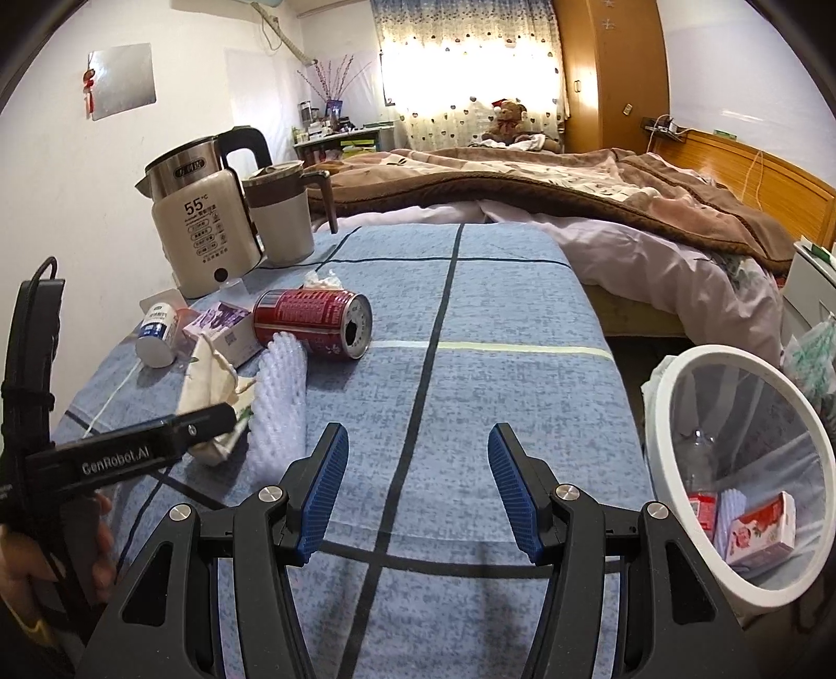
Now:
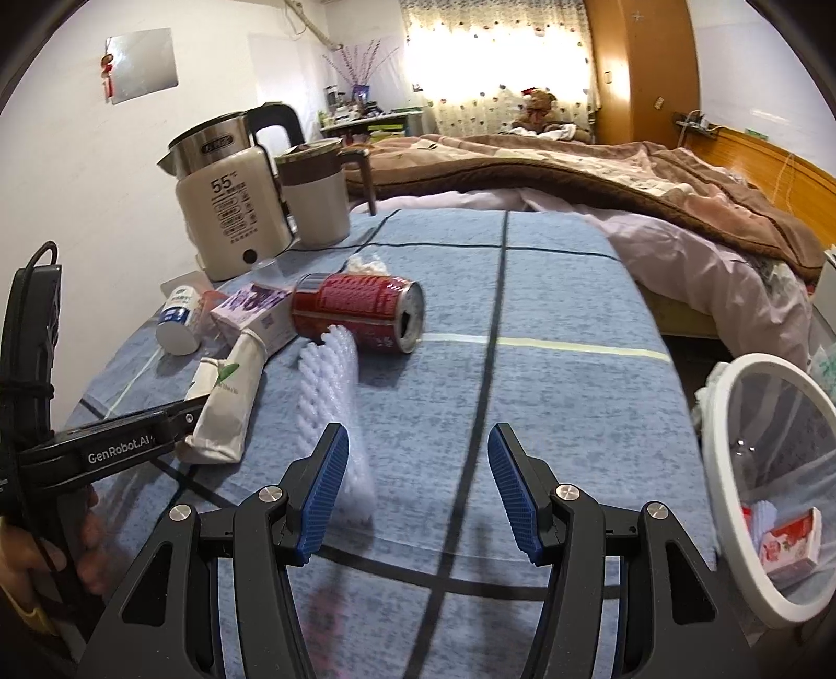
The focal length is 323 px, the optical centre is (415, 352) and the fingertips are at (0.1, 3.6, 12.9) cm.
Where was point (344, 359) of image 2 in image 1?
[295, 365]
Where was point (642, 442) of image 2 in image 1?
[575, 432]
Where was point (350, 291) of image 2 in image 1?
[303, 304]
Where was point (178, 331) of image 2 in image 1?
[156, 345]
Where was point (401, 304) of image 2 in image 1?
[346, 315]
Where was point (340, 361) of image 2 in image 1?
[292, 367]
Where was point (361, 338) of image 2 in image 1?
[312, 346]
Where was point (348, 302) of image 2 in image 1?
[300, 315]
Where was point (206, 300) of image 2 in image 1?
[180, 317]
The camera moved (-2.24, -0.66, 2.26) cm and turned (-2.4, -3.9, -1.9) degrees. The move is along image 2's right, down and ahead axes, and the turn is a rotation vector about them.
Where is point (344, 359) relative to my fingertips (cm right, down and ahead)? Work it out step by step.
Match in image 1: (295, 365)
Lens distortion: too large to triangulate
Estimated depth ≈ 17.5 cm
Right of the camera = (x − centre x) × depth ÷ focal length = (344 − 415) × 17.5 ÷ 323 = -3.8 cm
Down from the camera = (y − centre y) × depth ÷ focal length = (359 − 352) × 17.5 ÷ 323 = 0.4 cm
From the fingertips = (right, down, depth) − fingertips = (-3.8, 0.4, 17.5) − (0.1, 3.6, 12.9) = (-3.9, -3.2, 4.6) cm
Between the fingers? no
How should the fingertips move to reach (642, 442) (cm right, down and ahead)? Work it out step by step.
Match in image 1: (575, 432)
Lens distortion: too large to triangulate
Estimated depth ≈ 14.0 cm
Right of the camera ≈ 12.5 cm
Down from the camera ≈ 5.0 cm
From the fingertips = (right, down, depth) − fingertips = (12.5, 5.0, 14.0) − (0.1, 3.6, 12.9) = (12.4, 1.4, 1.1) cm
Between the fingers? no
